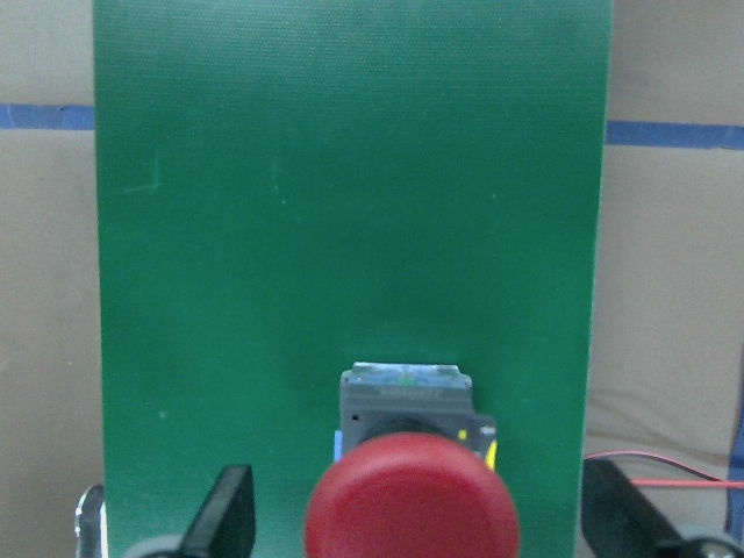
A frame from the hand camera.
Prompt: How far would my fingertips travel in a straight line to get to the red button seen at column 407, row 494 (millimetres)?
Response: 32

